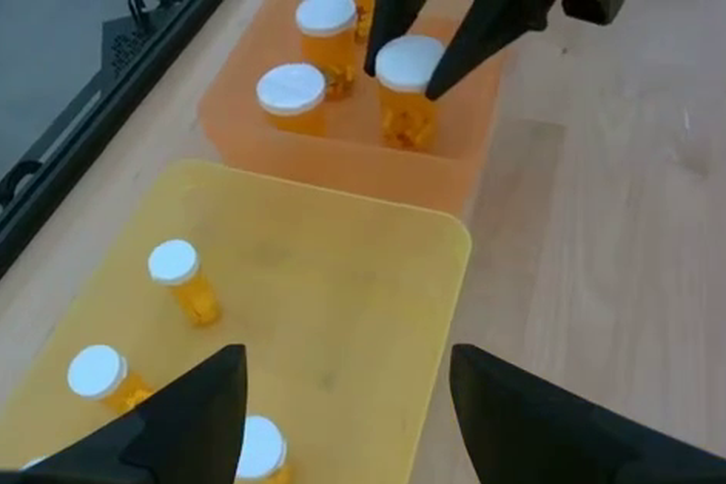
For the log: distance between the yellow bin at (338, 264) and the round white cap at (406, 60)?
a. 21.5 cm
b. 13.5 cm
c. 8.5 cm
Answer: b
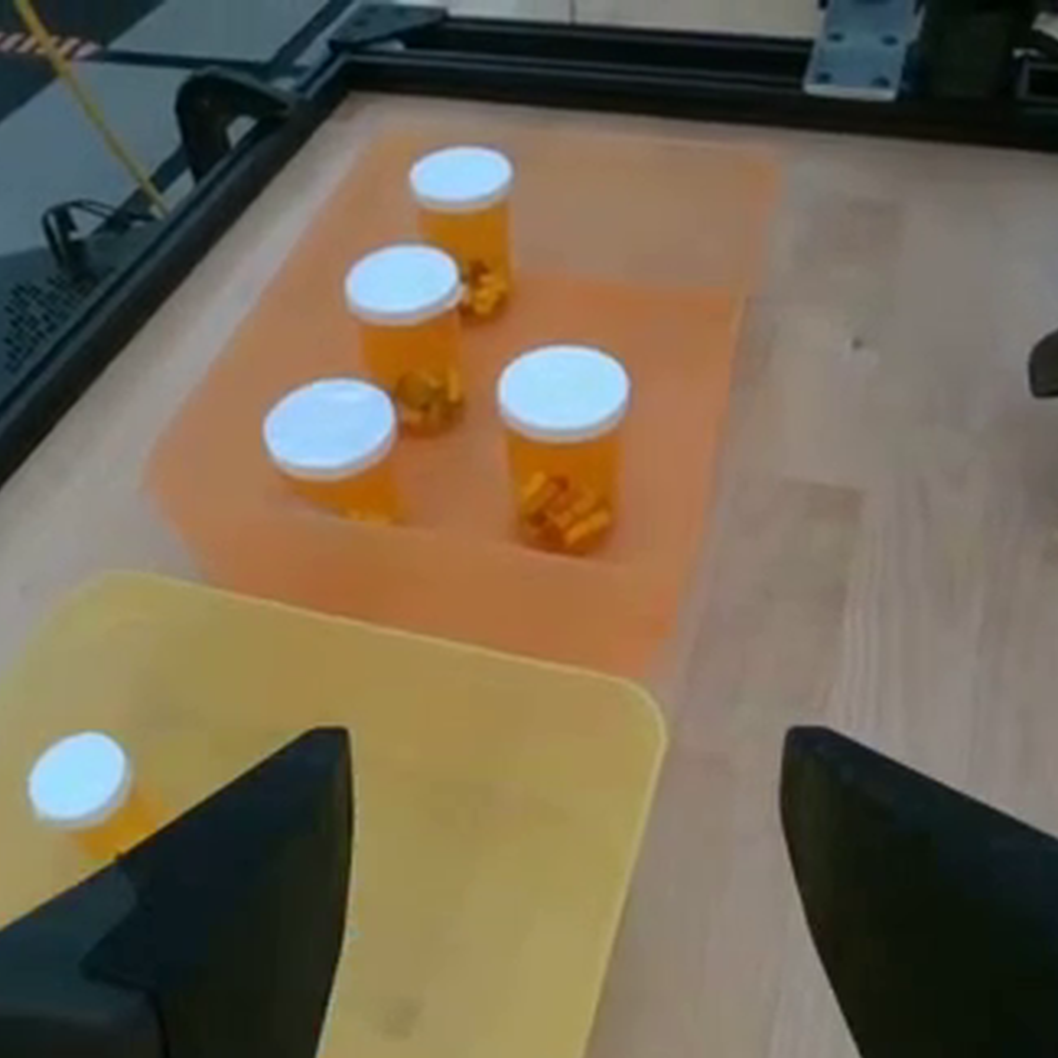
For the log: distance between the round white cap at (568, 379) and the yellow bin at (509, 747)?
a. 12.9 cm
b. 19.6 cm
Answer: a
